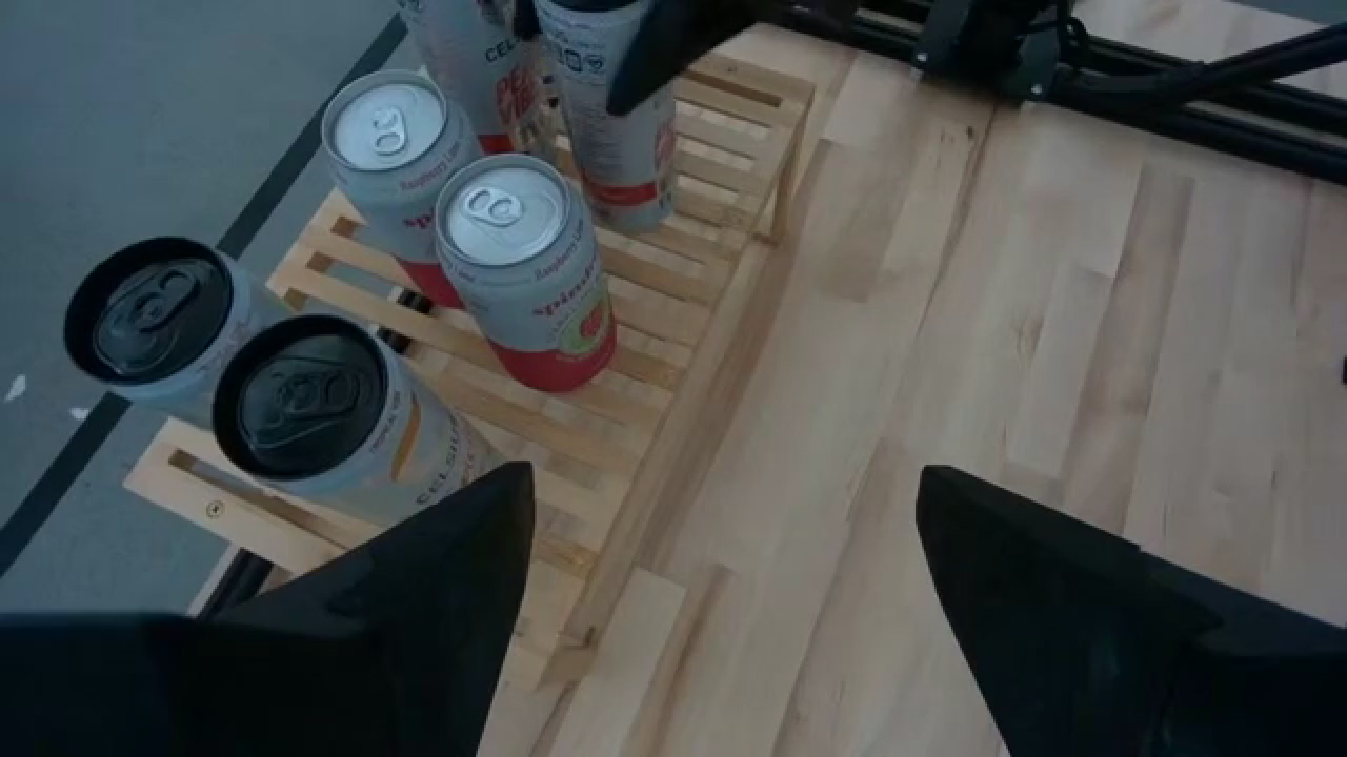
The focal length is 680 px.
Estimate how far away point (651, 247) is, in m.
0.401
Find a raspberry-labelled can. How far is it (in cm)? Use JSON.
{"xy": [400, 144], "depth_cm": 28.5}
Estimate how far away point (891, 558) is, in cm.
49.3
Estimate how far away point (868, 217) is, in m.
0.597
